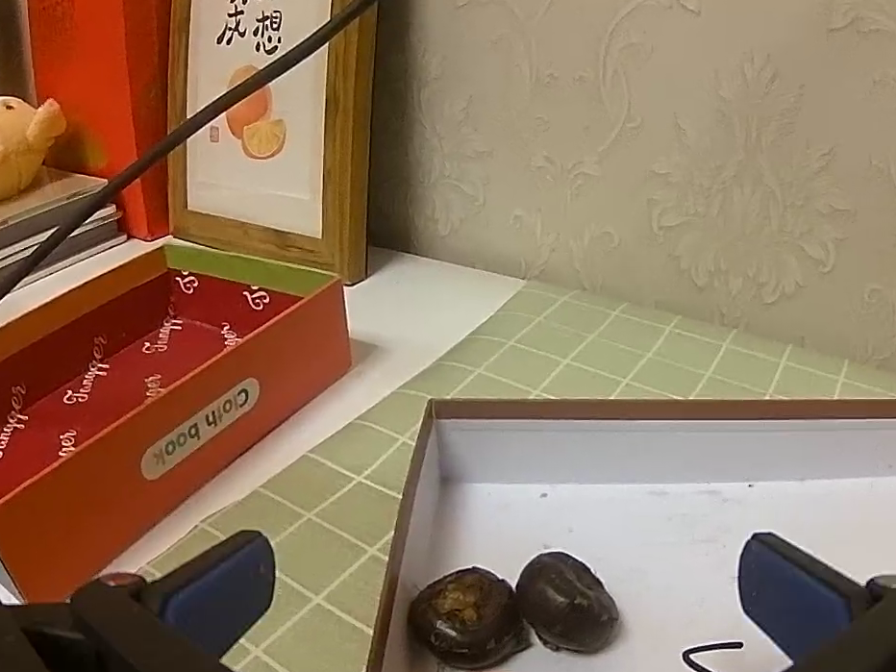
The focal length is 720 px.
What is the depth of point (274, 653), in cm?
23.5
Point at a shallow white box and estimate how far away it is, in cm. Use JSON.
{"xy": [659, 494], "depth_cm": 31.1}
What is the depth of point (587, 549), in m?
0.283
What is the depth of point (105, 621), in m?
0.079
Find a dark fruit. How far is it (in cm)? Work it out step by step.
Pixel: (562, 598)
Edges: (534, 629), (599, 580)
Apparent size = √((599 - 534)² + (629 - 580)²) = 81 px
Actual size ≈ 2.8 cm
Depth = focal length · actual size / apparent size = 720 · 2.8 / 81 = 24.9 cm
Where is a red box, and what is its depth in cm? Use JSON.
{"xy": [55, 437], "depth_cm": 35.0}
